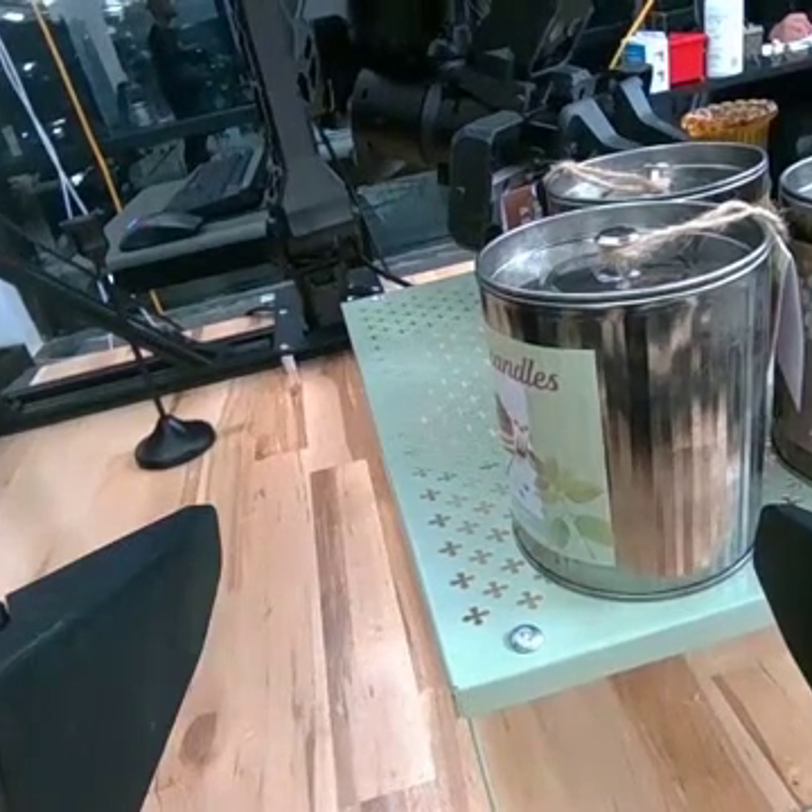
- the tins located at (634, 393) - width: 2.8 inches
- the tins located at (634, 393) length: 4.1 inches
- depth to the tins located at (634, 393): 6.7 inches
